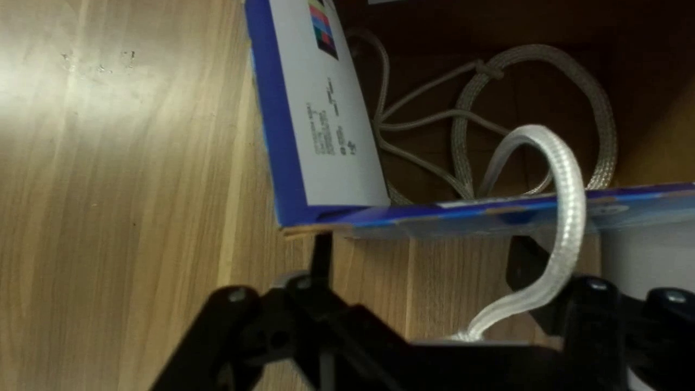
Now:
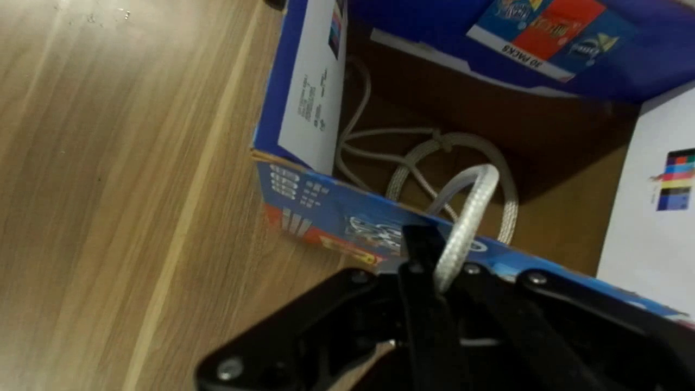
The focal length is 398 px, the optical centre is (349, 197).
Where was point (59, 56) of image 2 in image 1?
[78, 111]
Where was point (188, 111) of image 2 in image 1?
[207, 132]
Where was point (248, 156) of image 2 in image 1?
hidden
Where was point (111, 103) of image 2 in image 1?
[132, 145]
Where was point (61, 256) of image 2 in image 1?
[110, 314]
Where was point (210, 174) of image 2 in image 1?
[243, 190]
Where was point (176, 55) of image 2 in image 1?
[185, 80]
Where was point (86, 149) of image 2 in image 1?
[116, 196]
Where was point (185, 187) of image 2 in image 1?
[221, 211]
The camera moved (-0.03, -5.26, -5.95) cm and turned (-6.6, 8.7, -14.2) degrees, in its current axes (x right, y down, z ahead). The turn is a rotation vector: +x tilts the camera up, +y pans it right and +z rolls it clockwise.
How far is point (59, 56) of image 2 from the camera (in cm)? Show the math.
Match in image 1: (78, 111)
Lens distortion: small
Corrected for the turn = (78, 111) rotated by (6.6, -8.7, 14.2) degrees = (6, -37)
Parallax in y = -37 - 56 = -93 px
Pixels from centre = -37 - 197 = -234 px
Depth = (focal length * move down - pixels from centre * move ahead) / parallax = (398 * (-5.26) - (-234) * (-5.95)) / (-93) = (-2093.48 - 1392.3) / (-93) = -3485.78 / (-93) = 37.5 cm
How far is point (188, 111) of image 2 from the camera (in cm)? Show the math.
Match in image 1: (207, 132)
Lens distortion: small
Corrected for the turn = (207, 132) rotated by (6.6, -8.7, 14.2) degrees = (158, 33)
Parallax in y = 33 - 111 = -78 px
Pixels from centre = 33 - 197 = -164 px
Depth = (focal length * move down - pixels from centre * move ahead) / parallax = (398 * (-5.26) - (-164) * (-5.95)) / (-78) = (-2093.48 - 975.8) / (-78) = -3069.28 / (-78) = 39.3 cm
